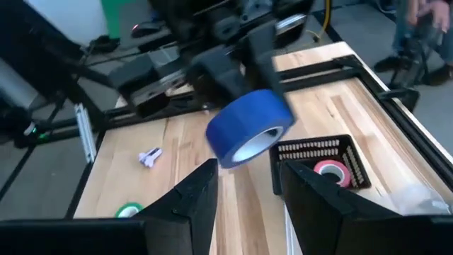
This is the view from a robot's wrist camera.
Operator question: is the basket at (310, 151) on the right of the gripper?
yep

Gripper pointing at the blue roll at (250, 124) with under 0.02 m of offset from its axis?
yep

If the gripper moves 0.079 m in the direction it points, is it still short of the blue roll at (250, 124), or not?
nope

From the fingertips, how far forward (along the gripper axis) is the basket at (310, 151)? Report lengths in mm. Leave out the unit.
318

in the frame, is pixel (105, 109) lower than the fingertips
nope

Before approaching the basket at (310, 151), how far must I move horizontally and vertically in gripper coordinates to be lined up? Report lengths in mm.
right 146 / down 152

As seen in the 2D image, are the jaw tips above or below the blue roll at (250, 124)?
below

